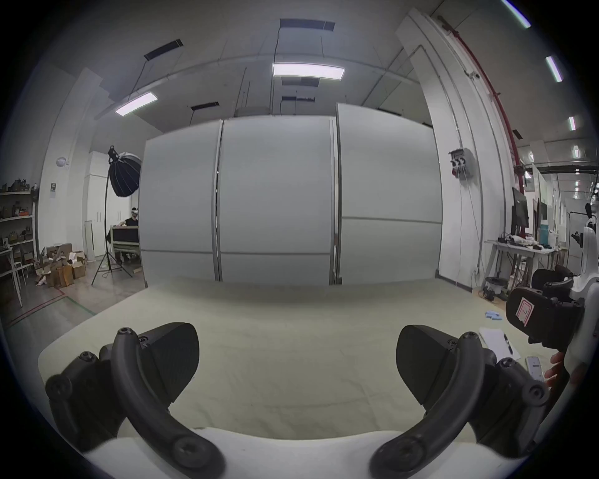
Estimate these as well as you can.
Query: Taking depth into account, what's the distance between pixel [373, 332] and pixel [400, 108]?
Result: 26.0 ft
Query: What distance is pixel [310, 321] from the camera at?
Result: 2.2 ft
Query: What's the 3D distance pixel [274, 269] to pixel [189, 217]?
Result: 2.9 ft
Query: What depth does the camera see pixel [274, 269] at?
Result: 4.8 ft
